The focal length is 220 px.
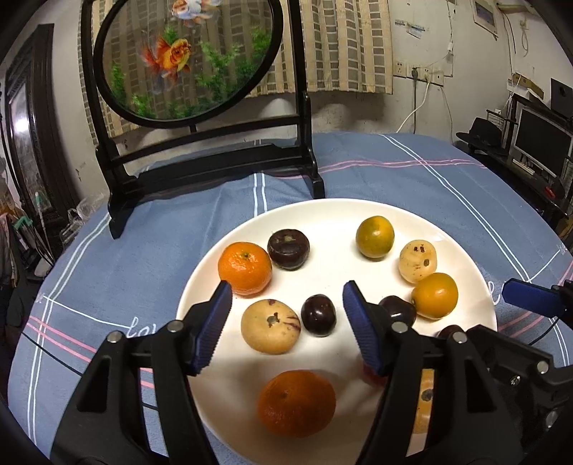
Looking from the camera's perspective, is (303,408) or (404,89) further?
(404,89)

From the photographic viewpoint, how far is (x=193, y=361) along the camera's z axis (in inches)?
2.40

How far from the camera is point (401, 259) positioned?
6.69 inches

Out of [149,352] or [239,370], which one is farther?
[239,370]

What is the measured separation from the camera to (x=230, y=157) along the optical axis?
32.8 cm

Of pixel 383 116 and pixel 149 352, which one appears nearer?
pixel 149 352

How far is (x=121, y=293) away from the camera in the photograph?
7.44 inches

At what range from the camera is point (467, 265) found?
0.484 ft

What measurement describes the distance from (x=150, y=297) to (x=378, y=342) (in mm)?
210

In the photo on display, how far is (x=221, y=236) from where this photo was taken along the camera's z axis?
243 mm

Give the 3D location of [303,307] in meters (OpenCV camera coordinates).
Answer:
(0.012, 0.057, 0.147)

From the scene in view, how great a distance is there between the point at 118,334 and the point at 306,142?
1.062 ft

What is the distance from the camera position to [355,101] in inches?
32.96

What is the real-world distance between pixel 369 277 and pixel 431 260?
0.194 feet

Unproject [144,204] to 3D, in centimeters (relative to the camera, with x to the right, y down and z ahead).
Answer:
(-26.0, -4.1, 34.4)

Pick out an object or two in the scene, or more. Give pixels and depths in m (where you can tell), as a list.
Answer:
- monitor [541, 140]
- round goldfish screen [186, 57]: 0.218 m
- pale fruit [270, 326]: 0.129 m
- dark plum [318, 315]: 0.140 m
- white plate [333, 222]: 0.234 m

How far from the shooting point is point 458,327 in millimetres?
117

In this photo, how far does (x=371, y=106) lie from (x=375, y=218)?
90.7 cm
